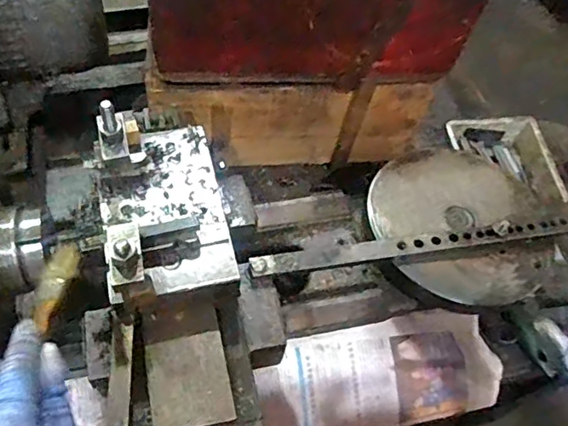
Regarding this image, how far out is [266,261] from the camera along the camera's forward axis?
1.709 ft

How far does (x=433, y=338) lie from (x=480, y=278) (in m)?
0.119

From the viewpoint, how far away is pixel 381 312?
0.558 metres

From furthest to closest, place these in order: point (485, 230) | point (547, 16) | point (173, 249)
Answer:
1. point (547, 16)
2. point (485, 230)
3. point (173, 249)

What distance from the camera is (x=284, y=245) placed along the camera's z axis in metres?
0.602

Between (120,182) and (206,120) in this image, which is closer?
(120,182)

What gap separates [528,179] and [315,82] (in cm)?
36.3

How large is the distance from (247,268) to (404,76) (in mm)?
299

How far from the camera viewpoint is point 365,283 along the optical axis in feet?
1.898

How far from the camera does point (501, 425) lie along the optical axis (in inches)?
54.56

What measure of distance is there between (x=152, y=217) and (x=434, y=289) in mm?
280

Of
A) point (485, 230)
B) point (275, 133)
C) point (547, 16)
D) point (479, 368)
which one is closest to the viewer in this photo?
point (485, 230)

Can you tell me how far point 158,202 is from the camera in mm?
496

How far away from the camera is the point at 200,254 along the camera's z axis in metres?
0.473

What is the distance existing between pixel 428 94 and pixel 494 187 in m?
0.148

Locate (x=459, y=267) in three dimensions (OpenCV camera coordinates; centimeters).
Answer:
(16.9, 5.3, 55.7)

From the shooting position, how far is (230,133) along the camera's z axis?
69.2 cm

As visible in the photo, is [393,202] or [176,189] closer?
[176,189]

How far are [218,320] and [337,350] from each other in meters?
0.181

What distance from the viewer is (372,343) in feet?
2.041

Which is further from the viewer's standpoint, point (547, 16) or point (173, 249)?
point (547, 16)

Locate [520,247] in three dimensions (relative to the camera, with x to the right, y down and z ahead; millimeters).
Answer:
(235, 33, 578)

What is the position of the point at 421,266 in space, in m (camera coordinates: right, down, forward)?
(0.132, 0.052, 0.551)
